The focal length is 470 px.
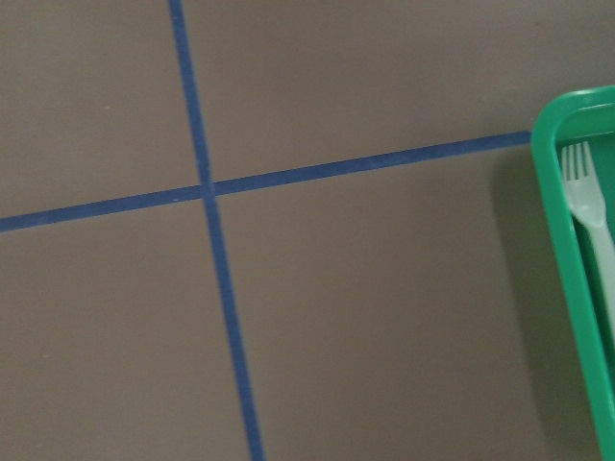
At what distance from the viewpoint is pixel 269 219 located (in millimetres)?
361

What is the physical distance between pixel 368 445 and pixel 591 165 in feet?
0.858

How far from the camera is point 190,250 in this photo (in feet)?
1.191

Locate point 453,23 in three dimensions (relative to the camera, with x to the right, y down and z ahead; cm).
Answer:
(8.1, -16.1, 36.5)

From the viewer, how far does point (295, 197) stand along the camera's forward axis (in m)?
0.361

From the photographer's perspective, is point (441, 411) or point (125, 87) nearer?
point (441, 411)

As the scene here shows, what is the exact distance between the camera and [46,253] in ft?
1.215

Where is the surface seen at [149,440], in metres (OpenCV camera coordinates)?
(-0.151, 0.159, 0.353)

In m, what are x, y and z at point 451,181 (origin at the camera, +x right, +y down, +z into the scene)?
(0.076, -0.037, 0.352)

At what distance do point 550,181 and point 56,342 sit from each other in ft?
1.277

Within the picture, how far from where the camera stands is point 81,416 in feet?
1.176

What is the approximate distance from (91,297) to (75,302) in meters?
0.014

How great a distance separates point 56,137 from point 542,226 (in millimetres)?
388

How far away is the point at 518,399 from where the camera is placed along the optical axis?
1.115ft

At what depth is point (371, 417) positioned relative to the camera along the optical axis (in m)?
0.345

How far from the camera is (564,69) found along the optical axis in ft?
1.145

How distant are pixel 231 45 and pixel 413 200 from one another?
192 millimetres

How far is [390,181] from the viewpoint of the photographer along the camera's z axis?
0.357m

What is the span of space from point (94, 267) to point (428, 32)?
31.9 centimetres
